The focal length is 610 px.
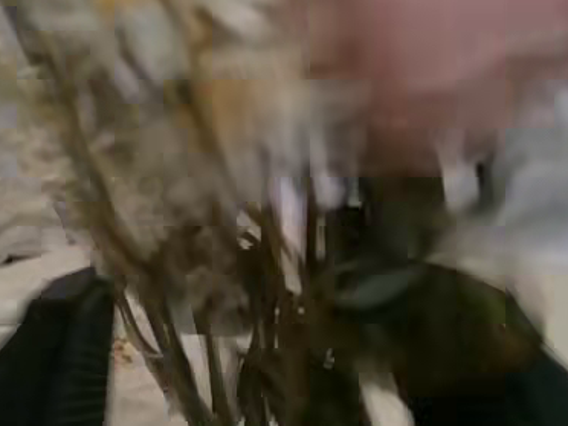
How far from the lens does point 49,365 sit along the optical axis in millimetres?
70

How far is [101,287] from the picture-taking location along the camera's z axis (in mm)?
83

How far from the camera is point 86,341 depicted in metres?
0.079

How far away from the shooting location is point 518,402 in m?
0.072

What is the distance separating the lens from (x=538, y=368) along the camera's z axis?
77 millimetres

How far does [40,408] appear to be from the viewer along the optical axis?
6.3cm

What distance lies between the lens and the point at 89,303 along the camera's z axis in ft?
0.269
